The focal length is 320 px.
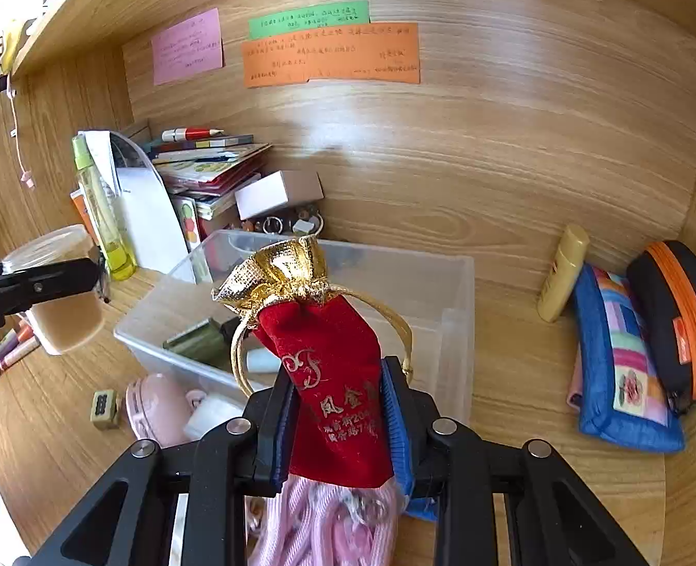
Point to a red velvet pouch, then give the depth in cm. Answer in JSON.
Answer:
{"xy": [333, 368], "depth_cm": 9.6}

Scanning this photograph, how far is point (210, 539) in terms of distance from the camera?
39 millimetres

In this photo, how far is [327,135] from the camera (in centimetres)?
32.6

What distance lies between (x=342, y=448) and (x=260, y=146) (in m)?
0.346

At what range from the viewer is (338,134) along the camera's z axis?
31.9 cm

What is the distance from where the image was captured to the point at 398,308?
30.1 centimetres

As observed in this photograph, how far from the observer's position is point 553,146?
236 mm

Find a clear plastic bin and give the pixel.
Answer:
(451, 306)

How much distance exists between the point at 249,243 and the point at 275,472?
0.270 m

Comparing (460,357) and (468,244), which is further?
(468,244)

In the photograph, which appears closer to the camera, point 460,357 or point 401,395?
point 401,395

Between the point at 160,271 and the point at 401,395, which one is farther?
the point at 160,271

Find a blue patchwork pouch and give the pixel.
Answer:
(627, 373)

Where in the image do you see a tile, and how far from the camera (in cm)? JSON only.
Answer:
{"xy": [105, 407], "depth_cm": 20.3}

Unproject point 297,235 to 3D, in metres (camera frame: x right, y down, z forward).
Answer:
(-0.053, -0.050, 0.332)

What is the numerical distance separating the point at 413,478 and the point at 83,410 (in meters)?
0.319

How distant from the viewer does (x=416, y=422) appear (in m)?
0.078

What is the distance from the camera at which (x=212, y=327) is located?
0.246 m

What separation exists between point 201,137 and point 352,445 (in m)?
0.391

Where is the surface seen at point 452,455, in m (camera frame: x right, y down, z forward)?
(0.025, 0.040, 0.065)

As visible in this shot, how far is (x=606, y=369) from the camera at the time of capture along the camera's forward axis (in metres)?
0.170
